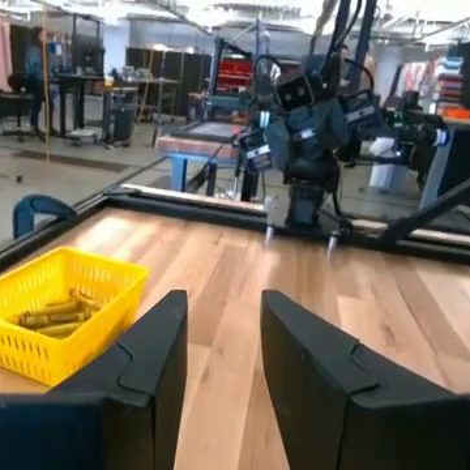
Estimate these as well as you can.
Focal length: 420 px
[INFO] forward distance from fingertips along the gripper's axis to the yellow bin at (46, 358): 17.7 centimeters.
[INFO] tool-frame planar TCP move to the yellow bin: 12.1 centimeters to the left, then 14.2 centimeters down.
